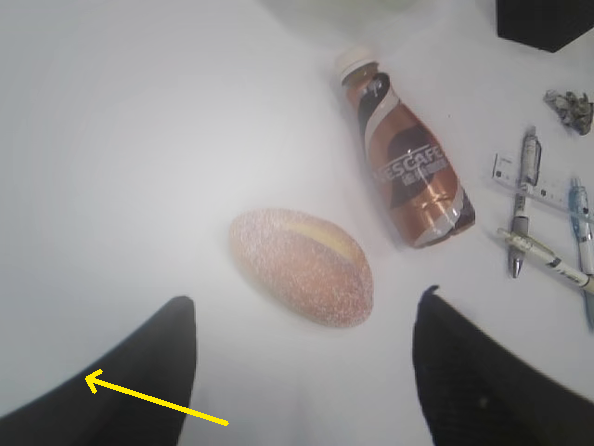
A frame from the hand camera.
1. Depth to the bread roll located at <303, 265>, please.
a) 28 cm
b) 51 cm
a) 28 cm
